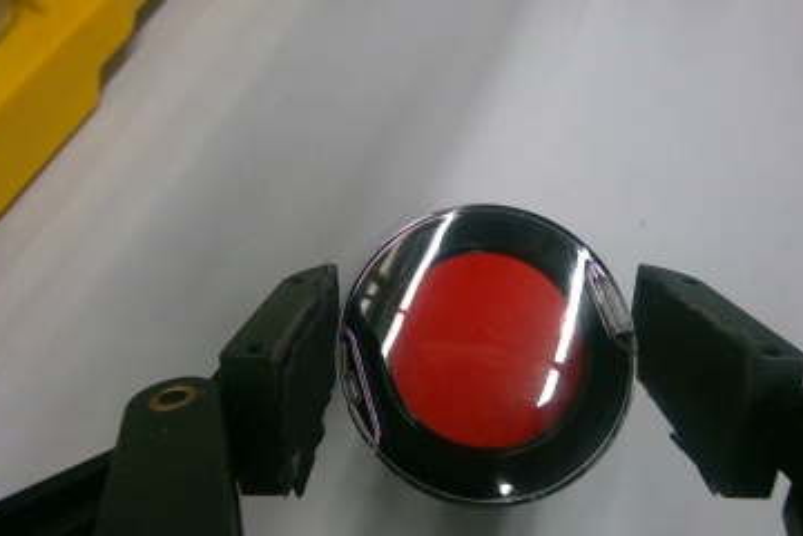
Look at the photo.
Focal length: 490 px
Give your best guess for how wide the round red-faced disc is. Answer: Looks like 33 mm.
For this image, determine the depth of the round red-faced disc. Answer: Estimated at 82 mm.
